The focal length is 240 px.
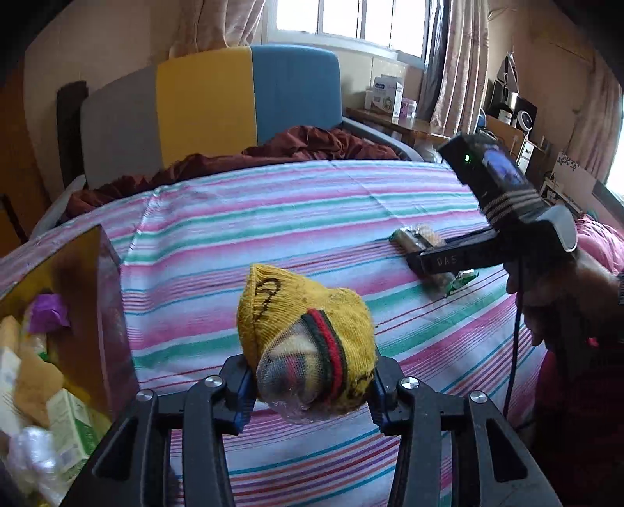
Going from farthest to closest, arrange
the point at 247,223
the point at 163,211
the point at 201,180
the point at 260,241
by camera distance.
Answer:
the point at 201,180 > the point at 163,211 > the point at 247,223 > the point at 260,241

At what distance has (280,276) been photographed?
101 mm

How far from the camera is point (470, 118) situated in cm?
111.2

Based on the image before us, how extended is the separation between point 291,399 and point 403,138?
104.7cm

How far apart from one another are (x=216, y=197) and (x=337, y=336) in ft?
1.045

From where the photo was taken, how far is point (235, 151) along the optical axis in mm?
808

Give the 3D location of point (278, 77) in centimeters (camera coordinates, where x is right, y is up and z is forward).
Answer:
(-12.4, 75.4, 69.2)

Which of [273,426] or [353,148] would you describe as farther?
[353,148]

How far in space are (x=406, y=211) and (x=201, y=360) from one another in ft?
1.077

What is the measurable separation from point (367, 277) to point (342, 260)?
0.032 m

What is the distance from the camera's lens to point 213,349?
164 mm

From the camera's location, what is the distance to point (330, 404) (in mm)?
79

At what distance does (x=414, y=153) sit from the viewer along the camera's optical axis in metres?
0.643

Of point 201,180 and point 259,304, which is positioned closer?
point 259,304

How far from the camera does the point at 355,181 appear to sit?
393mm

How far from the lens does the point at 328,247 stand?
0.852 feet

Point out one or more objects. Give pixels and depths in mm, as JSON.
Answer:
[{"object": "cracker packet", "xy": [413, 236], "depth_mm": 259}, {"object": "yellow sock", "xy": [304, 312], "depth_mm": 89}, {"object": "striped bed sheet", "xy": [273, 218], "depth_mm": 293}, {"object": "open dark red box", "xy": [105, 281], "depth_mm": 156}, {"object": "wooden side table", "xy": [394, 121], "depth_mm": 901}]

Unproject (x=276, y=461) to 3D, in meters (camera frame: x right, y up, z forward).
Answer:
(-0.020, -0.115, 0.111)
